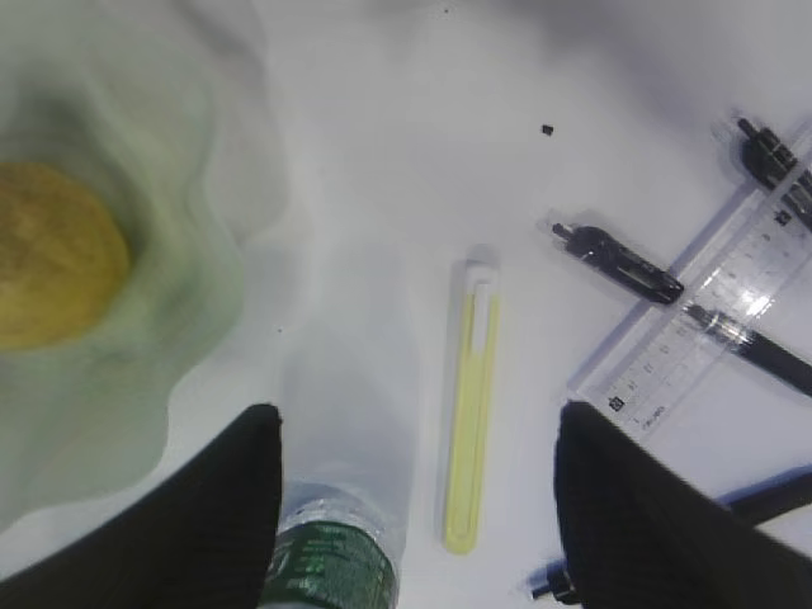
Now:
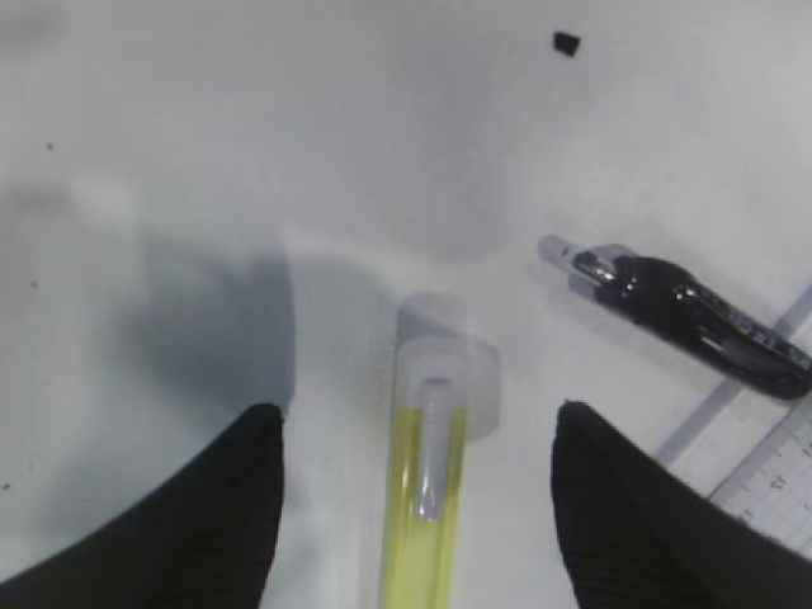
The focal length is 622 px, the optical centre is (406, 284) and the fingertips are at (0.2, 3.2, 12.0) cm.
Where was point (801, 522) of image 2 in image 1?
[679, 379]
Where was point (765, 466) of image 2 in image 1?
[656, 339]
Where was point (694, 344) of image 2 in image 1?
[617, 275]
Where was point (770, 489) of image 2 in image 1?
[660, 352]
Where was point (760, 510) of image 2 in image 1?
[656, 365]
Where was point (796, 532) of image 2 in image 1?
[675, 389]
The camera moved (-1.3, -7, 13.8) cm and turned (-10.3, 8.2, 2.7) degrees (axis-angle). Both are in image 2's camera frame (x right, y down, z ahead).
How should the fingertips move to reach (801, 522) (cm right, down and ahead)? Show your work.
In image 1: (679, 379)
Lens distortion: small
With the camera's turn undone = (679, 379) rotated by (10.3, -8.2, -2.7) degrees = (578, 254)
Shift in y = 254 - 522 = -268 px
Pixels from centre = 254 - 284 = -30 px
Depth = (focal length * move down - pixels from centre * move ahead) / shift = (622 * (-7) - (-30) * 13.8) / (-268) = (-4354 - (-414)) / (-268) = -3940 / (-268) = 14.7 cm
Right of the camera = (x - centre x) * depth / focal length = (801 - 406) * 14.7 / 622 = 9.3 cm
Down from the camera = (y - centre y) * depth / focal length = (522 - 284) * 14.7 / 622 = 5.6 cm
From the fingertips = (right, down, depth) - fingertips = (9.3, 5.6, 14.7) - (0.2, 3.2, 12.0) = (9.1, 2.4, 2.7) cm
Between the fingers? no
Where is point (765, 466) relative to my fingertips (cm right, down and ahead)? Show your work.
In image 1: (656, 339)
Lens distortion: small
With the camera's turn undone = (656, 339) rotated by (10.3, -8.2, -2.7) degrees = (557, 217)
Shift in y = 217 - 466 = -249 px
Pixels from centre = 217 - 284 = -67 px
Depth = (focal length * move down - pixels from centre * move ahead) / shift = (622 * (-7) - (-67) * 13.8) / (-249) = (-4354 - (-924.6)) / (-249) = -3429.4 / (-249) = 13.8 cm
Right of the camera = (x - centre x) * depth / focal length = (765 - 406) * 13.8 / 622 = 8.0 cm
Down from the camera = (y - centre y) * depth / focal length = (466 - 284) * 13.8 / 622 = 4.0 cm
From the fingertips = (right, down, depth) - fingertips = (8.0, 4.0, 13.8) - (0.2, 3.2, 12.0) = (7.8, 0.8, 1.8) cm
Between the fingers? no
